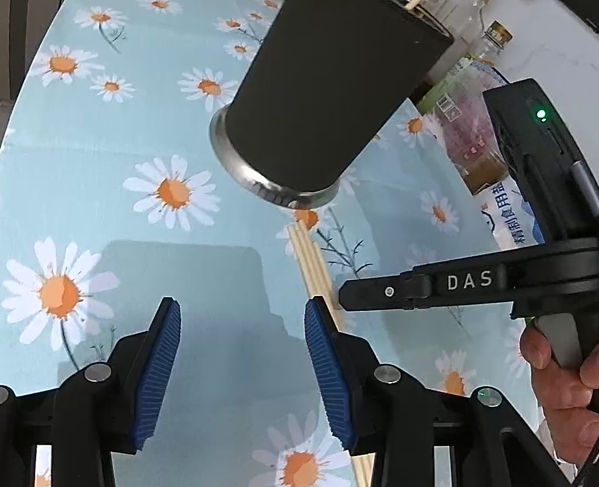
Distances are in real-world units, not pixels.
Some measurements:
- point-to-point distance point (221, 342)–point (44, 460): 114 mm.
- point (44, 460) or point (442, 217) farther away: Point (442, 217).
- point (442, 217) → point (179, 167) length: 295 mm.
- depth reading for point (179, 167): 230 mm.
